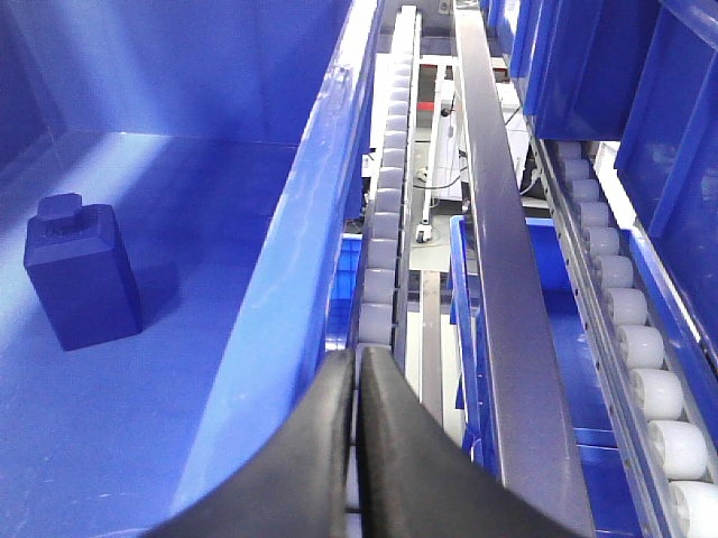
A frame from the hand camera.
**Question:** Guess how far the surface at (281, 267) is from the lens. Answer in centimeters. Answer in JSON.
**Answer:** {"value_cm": 15.0}

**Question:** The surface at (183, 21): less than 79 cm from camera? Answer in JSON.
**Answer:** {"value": true}

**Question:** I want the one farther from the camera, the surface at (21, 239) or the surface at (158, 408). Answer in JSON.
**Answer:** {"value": "surface at (21, 239)"}

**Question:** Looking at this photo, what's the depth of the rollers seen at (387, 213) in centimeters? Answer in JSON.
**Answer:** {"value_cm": 46.8}

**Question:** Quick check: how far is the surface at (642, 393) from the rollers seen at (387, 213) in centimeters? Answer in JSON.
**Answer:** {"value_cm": 23.2}

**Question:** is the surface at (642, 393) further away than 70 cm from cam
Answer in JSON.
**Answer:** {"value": false}

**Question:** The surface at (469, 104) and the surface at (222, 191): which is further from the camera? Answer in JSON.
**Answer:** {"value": "surface at (469, 104)"}

